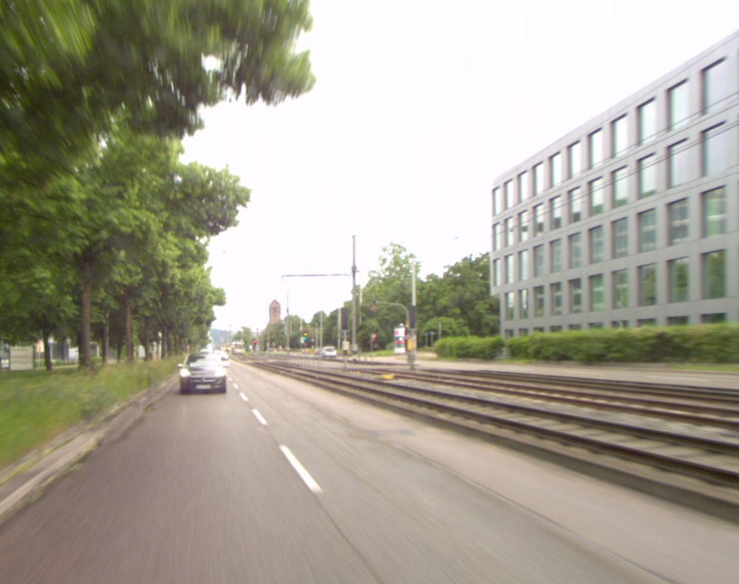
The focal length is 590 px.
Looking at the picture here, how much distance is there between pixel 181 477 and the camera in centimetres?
724

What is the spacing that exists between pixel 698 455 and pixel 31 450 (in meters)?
9.11

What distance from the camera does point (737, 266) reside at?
127 feet

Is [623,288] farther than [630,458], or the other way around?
[623,288]

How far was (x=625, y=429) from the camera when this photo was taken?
12.4 metres

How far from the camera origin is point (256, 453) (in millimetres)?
9124

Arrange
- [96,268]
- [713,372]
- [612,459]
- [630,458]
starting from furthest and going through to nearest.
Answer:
[713,372], [96,268], [630,458], [612,459]

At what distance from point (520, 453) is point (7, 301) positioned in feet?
74.1

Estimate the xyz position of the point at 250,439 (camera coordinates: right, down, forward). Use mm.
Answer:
(-2237, 2723, 10595)

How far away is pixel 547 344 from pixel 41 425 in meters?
37.6

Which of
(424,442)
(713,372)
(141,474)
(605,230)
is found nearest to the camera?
(141,474)

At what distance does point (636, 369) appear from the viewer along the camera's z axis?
3417 centimetres

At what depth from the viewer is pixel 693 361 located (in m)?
34.1

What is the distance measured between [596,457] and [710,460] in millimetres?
1486

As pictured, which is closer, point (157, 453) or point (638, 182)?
point (157, 453)

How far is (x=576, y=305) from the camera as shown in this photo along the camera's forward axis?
5290cm

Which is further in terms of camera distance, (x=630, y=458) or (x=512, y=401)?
(x=512, y=401)

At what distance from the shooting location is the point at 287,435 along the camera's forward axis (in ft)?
36.3

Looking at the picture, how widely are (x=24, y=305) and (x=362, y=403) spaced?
16.3 m

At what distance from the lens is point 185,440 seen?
10181 mm

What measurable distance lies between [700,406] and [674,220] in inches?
1155

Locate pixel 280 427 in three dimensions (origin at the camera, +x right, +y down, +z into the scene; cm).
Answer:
(-195, 285, 1231)

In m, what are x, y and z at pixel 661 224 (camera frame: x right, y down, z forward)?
(17.00, -3.89, 44.25)
